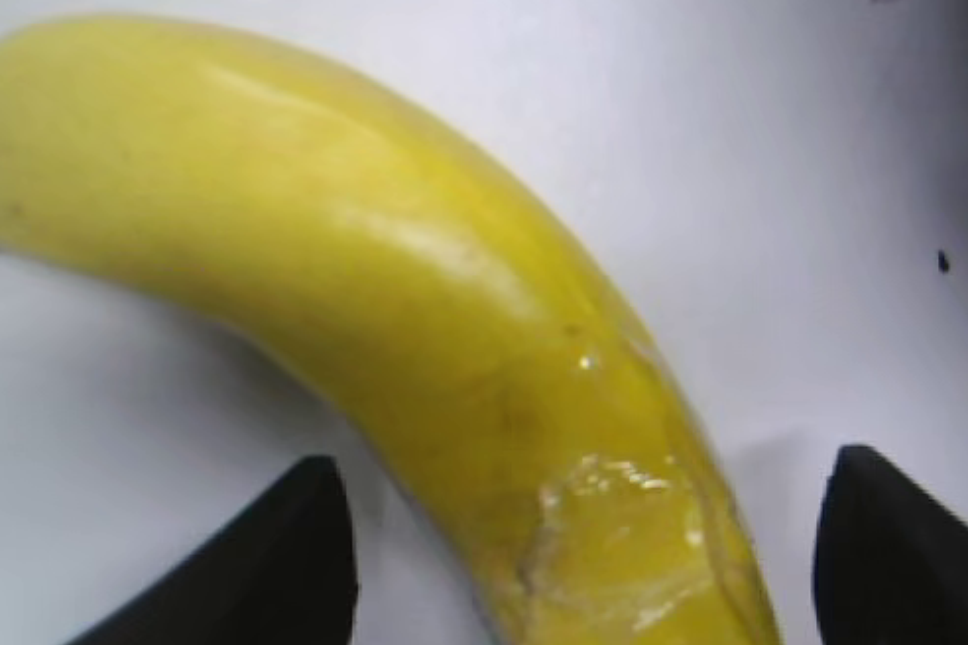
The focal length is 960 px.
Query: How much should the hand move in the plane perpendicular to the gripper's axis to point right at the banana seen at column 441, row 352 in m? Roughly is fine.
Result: 0.02 left; 0.03 up
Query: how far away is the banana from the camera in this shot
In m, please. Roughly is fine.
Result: 0.10
